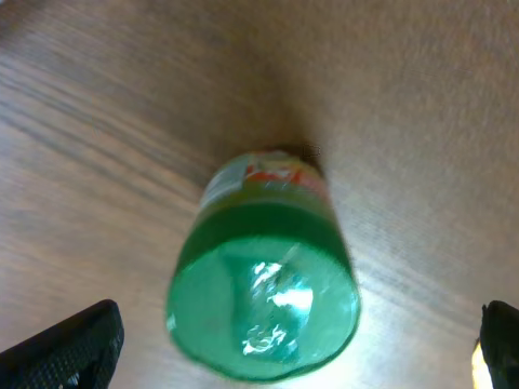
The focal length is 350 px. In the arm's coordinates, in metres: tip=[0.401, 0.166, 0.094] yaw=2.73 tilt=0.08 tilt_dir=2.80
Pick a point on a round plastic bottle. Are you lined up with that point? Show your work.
Round plastic bottle: at (264, 297)
Spot straight below the gripper: (291, 277)
Error right in the image ≈ -0.009 m
Error up in the image ≈ -0.007 m
Image right, in the arm's axes = (cos(yaw), sin(yaw)) = (cos(2.73), sin(2.73)) = (-0.916, 0.400)
Image up, in the arm's axes = (-sin(yaw), cos(yaw)) = (-0.400, -0.916)
Move = error right × image right + error up × image up = -0.009 × (-0.916, 0.400) + (-0.007) × (-0.400, -0.916) = (0.011, 0.003) m
Goal = tip + move = (0.401, 0.166) + (0.011, 0.003) = (0.412, 0.169) m
Distance to move = √(0.011² + 0.003²) = 0.011 m
Lined up (within 0.02 m)? 0.011 < 0.02, so yes
